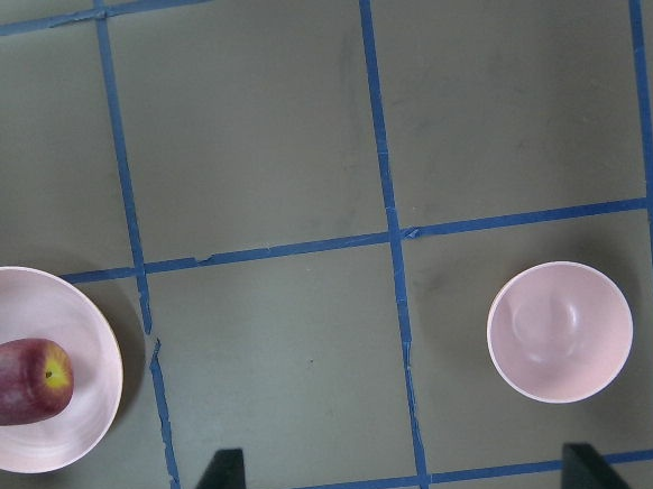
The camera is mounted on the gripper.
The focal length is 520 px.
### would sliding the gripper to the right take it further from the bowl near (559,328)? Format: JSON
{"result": false}

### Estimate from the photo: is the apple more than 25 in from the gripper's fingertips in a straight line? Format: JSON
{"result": false}

